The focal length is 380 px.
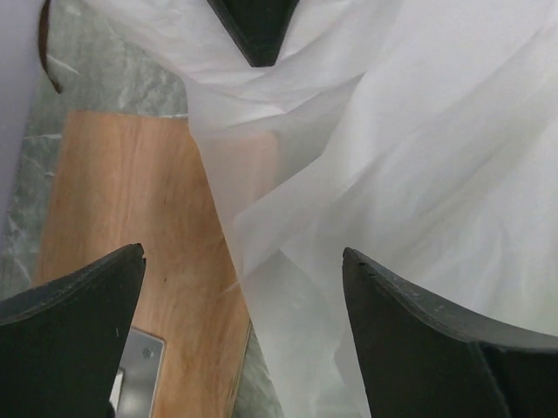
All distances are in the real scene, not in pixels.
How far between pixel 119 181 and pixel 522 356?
1.027 feet

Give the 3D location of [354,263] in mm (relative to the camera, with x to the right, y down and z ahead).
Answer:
(26, 19, 135)

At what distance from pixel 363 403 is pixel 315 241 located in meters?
0.106

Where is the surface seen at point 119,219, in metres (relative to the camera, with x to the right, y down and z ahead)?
(-0.134, 0.009, 0.307)

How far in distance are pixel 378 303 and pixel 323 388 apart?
167 millimetres

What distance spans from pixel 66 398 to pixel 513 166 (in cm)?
24.0

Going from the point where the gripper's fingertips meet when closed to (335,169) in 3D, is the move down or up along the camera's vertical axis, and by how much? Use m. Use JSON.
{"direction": "up", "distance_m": 0.045}

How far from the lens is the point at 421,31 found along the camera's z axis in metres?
0.241

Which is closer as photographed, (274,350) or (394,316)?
(394,316)

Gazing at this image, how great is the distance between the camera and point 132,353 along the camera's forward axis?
28.5 cm

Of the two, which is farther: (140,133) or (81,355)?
(140,133)

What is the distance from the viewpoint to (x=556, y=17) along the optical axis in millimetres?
222

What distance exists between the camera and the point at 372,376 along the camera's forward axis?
0.112 metres

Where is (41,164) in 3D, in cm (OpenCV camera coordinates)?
(-24.2, -4.6, 36.7)

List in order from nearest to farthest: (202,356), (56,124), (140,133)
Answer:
1. (202,356)
2. (140,133)
3. (56,124)

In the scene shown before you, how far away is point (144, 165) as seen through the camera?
11.94 inches

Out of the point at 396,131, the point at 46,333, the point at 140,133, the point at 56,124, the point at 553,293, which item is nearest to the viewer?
the point at 46,333

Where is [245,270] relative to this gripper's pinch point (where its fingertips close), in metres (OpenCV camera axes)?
(-0.009, 0.025, 0.115)

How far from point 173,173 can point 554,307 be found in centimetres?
25.8

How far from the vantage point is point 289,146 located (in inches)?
10.67

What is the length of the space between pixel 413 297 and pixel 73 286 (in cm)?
8.8

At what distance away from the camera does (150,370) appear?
0.278 metres

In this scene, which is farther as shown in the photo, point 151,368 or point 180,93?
point 180,93

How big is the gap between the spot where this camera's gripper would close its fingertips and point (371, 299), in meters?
0.056

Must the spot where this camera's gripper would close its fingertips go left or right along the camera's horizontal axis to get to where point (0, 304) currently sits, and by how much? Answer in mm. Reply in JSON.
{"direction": "left", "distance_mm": 51}

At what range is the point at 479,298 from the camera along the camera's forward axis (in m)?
0.221

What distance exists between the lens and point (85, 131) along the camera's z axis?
1.088ft
